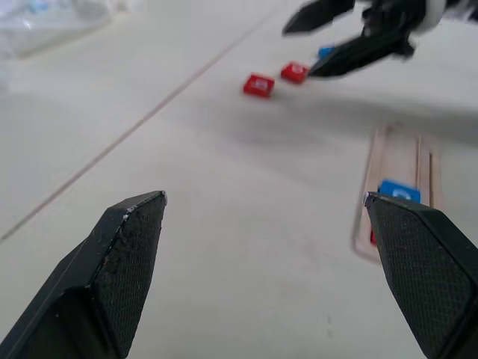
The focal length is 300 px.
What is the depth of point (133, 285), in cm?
7.2
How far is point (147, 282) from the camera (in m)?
0.082
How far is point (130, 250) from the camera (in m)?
0.071
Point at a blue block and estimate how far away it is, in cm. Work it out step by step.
Pixel: (389, 187)
Edge pixels: (381, 185), (420, 196)
Size in the image = sqrt((420 - 381)**2 + (196 - 185)**2) = 41 px
Actual size ~ 3.1 cm
Distance = focal length * actual size / size in the image = 300 * 3.1 / 41 = 22.7 cm
